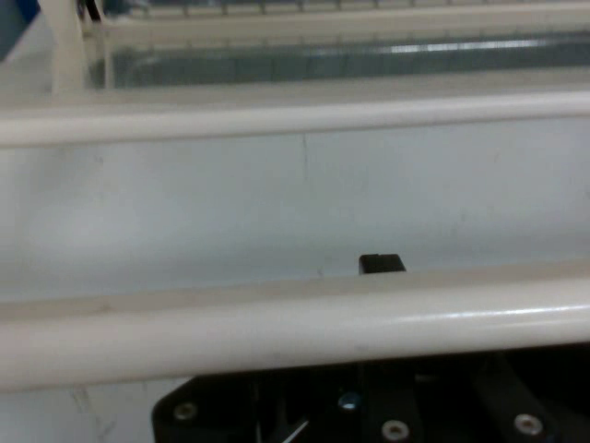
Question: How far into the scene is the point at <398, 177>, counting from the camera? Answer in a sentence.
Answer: It's about 32.8 cm away.

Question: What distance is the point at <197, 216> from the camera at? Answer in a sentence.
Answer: The point at <197, 216> sits about 31.8 cm away.

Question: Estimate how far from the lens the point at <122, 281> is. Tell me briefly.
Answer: Roughly 30.7 cm from the viewpoint.

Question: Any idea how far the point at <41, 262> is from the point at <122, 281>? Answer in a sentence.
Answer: I get 4.6 cm.

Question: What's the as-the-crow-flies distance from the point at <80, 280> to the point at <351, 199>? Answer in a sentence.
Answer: The distance is about 15.7 cm.

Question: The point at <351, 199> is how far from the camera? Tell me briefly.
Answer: 32.3 cm.

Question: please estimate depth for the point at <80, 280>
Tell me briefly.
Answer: Estimated at 30.7 cm.

